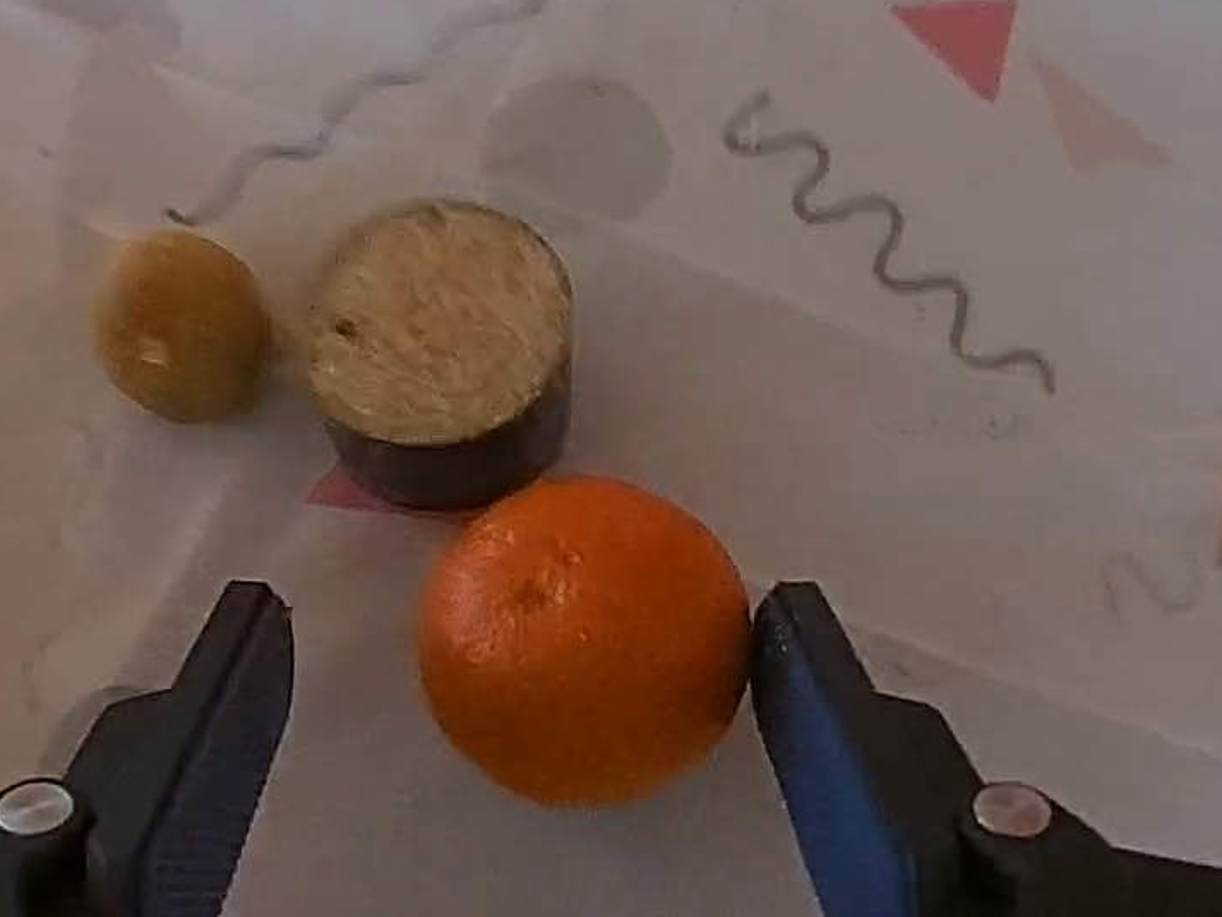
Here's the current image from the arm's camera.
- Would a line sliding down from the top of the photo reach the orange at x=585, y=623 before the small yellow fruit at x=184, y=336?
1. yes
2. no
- 2. no
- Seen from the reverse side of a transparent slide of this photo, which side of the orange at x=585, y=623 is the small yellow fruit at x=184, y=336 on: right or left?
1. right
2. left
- 1. right
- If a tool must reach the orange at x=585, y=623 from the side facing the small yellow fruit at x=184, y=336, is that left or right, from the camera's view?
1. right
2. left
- 2. left
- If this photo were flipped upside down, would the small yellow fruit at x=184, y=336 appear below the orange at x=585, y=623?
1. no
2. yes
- 2. yes
